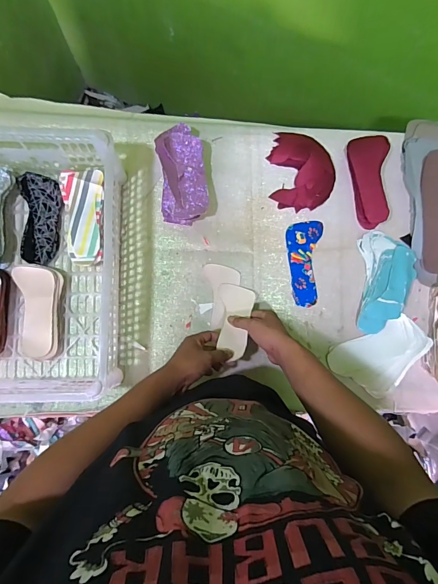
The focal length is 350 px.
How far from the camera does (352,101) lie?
1.016 m

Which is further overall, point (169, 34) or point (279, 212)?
point (169, 34)

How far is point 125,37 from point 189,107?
302 mm

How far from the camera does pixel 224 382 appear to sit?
567 mm

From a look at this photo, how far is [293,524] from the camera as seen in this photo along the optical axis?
0.772 feet

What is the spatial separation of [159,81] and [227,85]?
27.4 cm

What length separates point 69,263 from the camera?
2.290ft

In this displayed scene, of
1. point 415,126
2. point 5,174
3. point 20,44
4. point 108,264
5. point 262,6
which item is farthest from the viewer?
point 20,44

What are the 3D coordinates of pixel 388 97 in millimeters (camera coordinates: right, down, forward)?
(463, -531, 956)

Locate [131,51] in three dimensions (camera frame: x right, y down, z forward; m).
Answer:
(-0.293, -0.809, 1.208)

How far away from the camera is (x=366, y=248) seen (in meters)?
0.732

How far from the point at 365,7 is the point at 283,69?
0.298 meters

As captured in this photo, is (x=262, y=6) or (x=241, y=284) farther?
(x=262, y=6)

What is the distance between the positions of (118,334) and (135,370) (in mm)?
78

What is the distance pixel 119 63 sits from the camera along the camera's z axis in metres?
1.275

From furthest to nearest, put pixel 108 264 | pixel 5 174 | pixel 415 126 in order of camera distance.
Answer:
pixel 415 126
pixel 5 174
pixel 108 264

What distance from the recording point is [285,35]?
0.932 metres

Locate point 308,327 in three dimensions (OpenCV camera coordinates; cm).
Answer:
(18.5, 7.3, 71.7)

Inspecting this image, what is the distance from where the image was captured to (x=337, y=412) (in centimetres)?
46.2

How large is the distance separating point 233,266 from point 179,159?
23.4cm

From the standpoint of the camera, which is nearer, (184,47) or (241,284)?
(241,284)

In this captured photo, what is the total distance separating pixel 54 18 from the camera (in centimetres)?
112.5

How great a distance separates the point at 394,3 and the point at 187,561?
1013 mm
